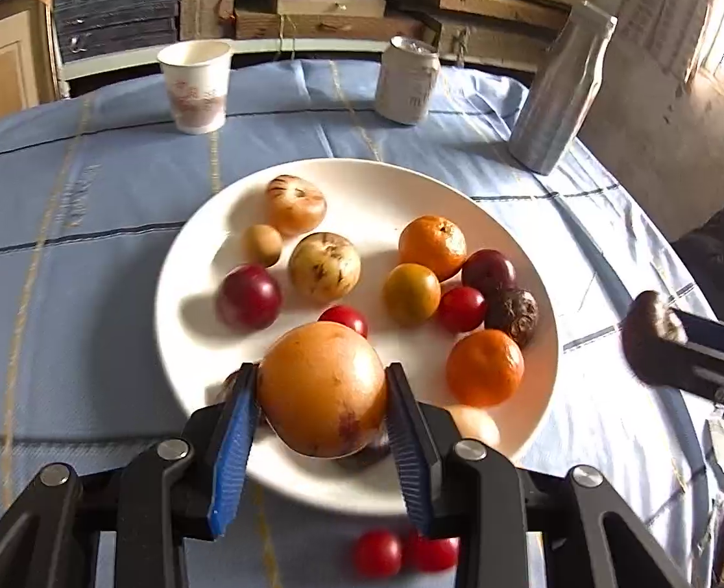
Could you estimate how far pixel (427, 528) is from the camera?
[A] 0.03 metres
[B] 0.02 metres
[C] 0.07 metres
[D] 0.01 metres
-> C
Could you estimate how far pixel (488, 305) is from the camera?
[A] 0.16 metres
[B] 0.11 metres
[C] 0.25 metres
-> C
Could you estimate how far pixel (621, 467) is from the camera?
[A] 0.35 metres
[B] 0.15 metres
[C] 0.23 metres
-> C
